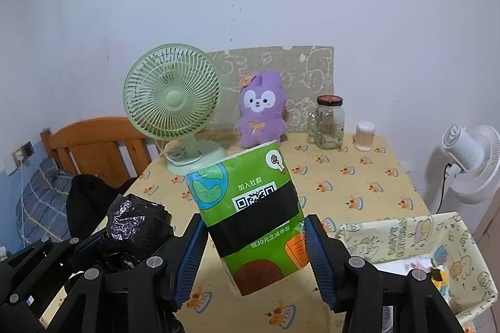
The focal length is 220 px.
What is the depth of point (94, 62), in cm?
64.4
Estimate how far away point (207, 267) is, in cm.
31.4
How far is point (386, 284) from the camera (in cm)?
6.4
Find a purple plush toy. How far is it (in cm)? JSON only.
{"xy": [261, 101], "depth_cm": 58.9}
